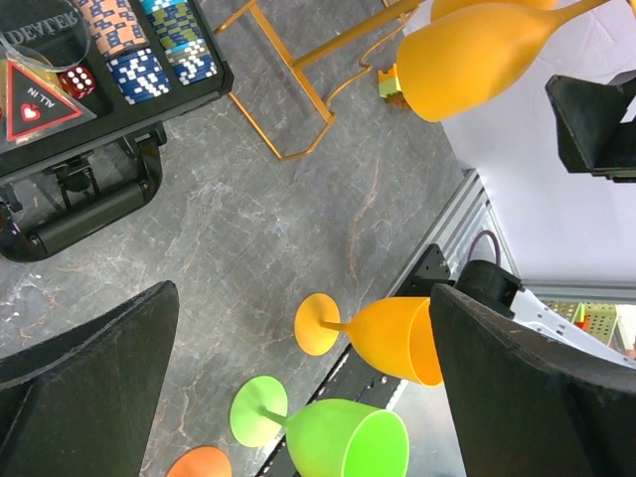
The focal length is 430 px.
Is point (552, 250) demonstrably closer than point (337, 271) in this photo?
No

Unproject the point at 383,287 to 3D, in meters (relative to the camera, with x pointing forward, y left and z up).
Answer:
(0.617, -0.093, -0.070)

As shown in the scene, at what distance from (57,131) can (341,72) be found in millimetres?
383

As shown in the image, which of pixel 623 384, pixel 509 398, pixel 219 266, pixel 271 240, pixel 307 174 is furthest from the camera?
pixel 307 174

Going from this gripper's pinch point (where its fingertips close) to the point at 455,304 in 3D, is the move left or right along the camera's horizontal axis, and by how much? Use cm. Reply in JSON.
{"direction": "right", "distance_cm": 4.4}

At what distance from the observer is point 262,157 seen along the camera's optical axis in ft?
1.591

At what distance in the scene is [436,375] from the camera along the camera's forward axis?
1.336 ft

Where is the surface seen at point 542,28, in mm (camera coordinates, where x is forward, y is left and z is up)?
(308, -160, 151)

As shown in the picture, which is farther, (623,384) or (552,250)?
(552,250)

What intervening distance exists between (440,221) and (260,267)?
14.66 inches

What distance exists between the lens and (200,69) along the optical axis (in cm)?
36.3

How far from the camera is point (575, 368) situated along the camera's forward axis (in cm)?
7.8

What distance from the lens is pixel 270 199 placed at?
1.610 feet

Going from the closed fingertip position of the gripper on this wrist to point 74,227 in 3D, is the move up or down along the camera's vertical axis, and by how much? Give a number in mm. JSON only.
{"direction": "up", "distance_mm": 28}

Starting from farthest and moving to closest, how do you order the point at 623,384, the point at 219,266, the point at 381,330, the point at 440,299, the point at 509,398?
the point at 219,266
the point at 381,330
the point at 440,299
the point at 509,398
the point at 623,384

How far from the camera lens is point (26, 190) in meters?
0.324

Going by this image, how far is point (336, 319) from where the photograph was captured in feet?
1.800

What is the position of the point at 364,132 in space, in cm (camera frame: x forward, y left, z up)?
(60.6, -6.4, 14.9)

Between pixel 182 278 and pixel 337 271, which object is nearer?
pixel 182 278

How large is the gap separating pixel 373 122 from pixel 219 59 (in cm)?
28.4

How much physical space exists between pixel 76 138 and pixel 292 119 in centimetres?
26.5

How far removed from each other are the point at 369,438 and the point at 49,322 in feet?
0.932

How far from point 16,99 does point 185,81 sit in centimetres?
12.8

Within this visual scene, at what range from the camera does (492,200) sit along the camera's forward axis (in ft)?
2.766

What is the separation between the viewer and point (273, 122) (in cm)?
49.8

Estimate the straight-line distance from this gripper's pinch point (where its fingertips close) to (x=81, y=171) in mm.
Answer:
255

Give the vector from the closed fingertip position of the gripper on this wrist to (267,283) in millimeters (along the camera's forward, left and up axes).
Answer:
(333, 52, -32)
